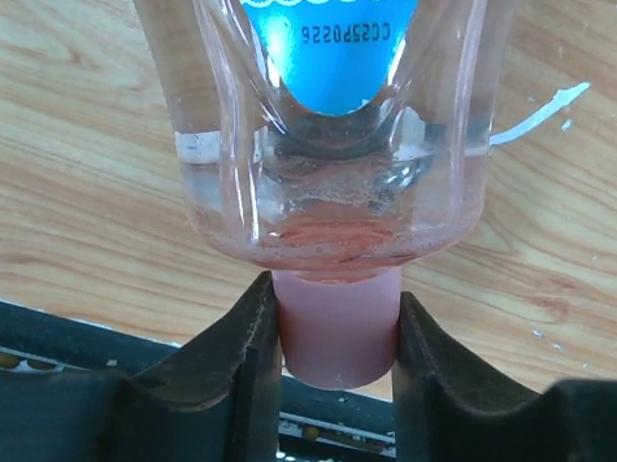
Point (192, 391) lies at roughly 2.9 inches from the camera.
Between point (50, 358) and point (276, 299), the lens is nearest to point (276, 299).
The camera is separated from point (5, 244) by 5.9 inches.
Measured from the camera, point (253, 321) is 4.4 inches away.
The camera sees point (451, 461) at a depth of 2.6 inches.
